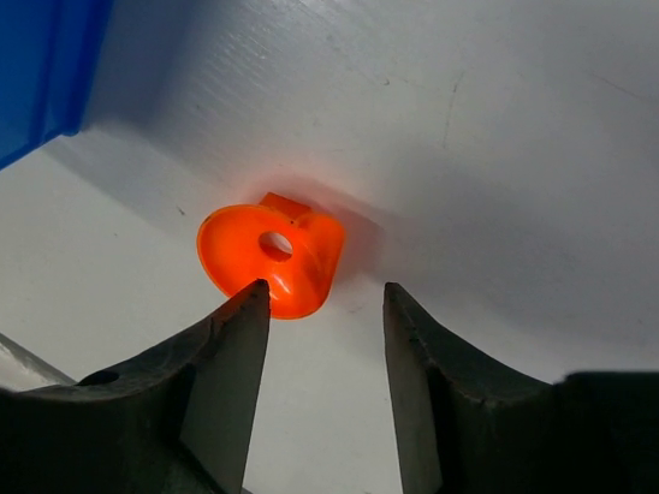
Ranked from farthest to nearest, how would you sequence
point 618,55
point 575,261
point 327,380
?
point 327,380 → point 575,261 → point 618,55

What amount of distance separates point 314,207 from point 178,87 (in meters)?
0.056

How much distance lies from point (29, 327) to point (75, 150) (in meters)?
0.159

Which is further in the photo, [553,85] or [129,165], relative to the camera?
[129,165]

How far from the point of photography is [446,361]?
84 mm

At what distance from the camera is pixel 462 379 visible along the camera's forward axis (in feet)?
0.243

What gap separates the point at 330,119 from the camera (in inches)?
5.30

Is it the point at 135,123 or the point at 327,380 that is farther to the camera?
the point at 327,380

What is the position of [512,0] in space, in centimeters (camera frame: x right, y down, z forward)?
(4.1, -5.5, 10.1)

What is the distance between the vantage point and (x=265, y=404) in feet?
0.811

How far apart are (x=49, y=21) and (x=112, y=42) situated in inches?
0.98

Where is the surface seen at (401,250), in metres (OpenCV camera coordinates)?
(0.024, 0.001, 0.155)

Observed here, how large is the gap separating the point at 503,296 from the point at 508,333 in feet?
0.057

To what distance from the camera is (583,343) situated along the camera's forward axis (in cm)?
15.4

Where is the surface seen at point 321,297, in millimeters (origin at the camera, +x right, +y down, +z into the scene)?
(-2, 16, 155)

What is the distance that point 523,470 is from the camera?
0.041 m

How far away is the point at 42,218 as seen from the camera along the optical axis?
0.212 meters

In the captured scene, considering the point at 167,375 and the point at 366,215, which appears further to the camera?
the point at 366,215

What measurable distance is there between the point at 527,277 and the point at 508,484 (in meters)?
0.111

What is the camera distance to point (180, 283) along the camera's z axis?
0.207m

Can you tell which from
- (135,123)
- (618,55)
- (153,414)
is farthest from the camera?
(135,123)

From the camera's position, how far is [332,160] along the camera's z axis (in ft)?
0.468
